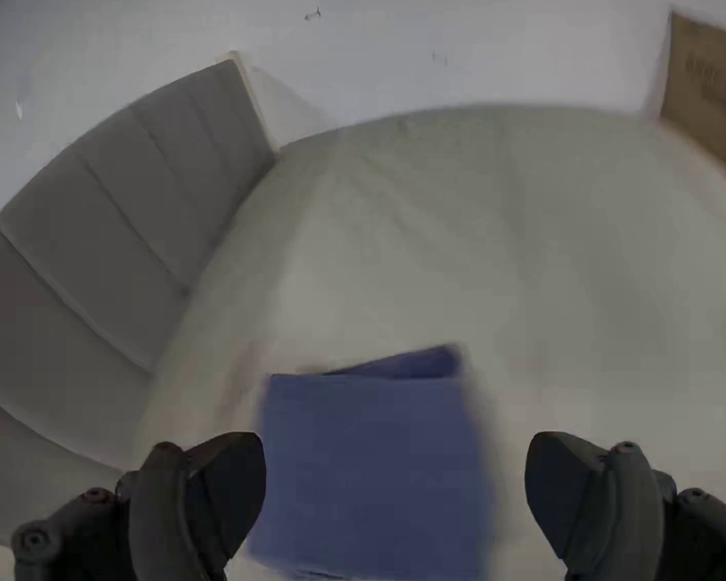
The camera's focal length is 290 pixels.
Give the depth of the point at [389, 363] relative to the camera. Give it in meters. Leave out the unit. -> 0.298
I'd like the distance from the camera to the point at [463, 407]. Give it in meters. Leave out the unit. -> 0.245
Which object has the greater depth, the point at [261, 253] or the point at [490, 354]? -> point at [261, 253]
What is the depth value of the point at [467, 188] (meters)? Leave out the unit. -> 0.492
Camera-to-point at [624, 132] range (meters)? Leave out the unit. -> 0.622
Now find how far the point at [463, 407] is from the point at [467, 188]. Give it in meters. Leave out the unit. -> 0.400
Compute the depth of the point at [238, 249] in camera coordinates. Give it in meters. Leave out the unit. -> 0.522
